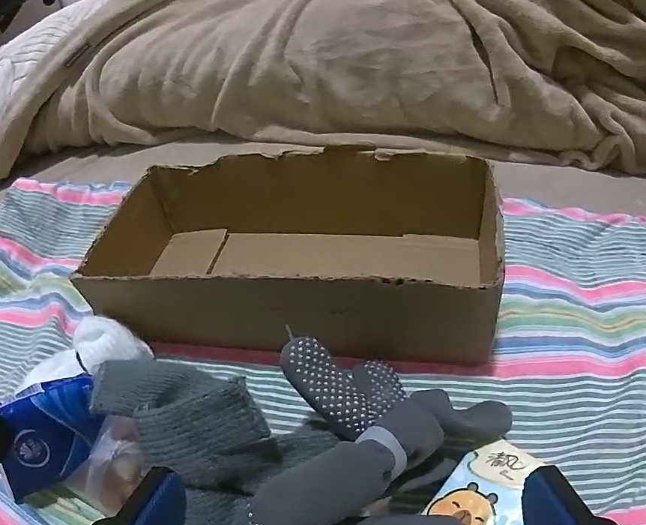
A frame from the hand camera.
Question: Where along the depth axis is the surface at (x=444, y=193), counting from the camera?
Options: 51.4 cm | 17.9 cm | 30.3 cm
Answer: 30.3 cm

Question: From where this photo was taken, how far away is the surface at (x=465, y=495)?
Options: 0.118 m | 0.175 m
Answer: 0.175 m

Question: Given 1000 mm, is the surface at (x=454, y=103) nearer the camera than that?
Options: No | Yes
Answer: Yes

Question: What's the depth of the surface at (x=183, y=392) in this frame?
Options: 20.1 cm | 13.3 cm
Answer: 20.1 cm

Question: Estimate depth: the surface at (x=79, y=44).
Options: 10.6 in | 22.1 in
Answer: 22.1 in

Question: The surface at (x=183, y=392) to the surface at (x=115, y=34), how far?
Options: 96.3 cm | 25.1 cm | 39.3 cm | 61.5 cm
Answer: 61.5 cm

